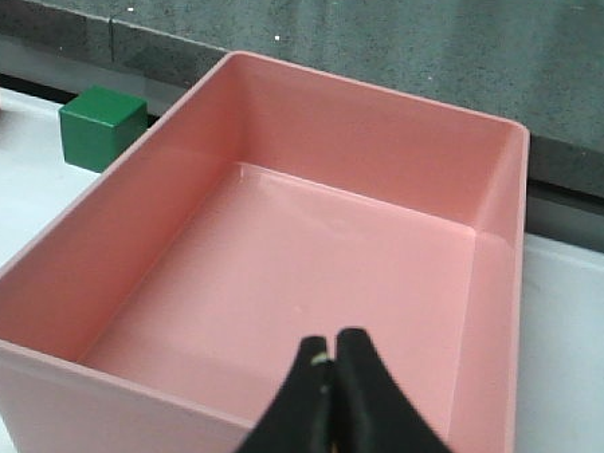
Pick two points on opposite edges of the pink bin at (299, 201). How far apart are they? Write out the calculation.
Actual span ≈ 25.3 cm
Edge pixels: (1, 269), (519, 294)
Span in the image = √((519 - 1)² + (294 - 269)²) = 519 px
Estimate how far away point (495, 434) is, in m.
0.29
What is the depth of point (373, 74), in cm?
54.8
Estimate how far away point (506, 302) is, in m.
0.35
